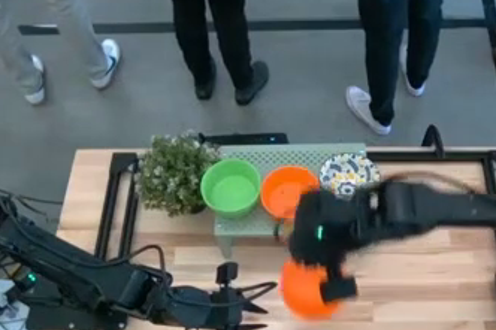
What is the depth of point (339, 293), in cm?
74.3
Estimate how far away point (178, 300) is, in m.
0.704
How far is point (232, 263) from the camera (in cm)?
84.1
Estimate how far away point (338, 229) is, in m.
0.648
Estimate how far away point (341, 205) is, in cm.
63.4
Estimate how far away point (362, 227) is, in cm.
63.8
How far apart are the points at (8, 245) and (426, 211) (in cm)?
58.1
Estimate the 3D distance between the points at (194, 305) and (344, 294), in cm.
23.0
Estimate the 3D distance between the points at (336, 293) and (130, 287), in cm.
32.1
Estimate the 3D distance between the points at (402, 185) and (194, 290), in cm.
34.4
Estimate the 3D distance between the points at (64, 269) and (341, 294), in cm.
41.7
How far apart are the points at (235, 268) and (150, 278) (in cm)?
14.8
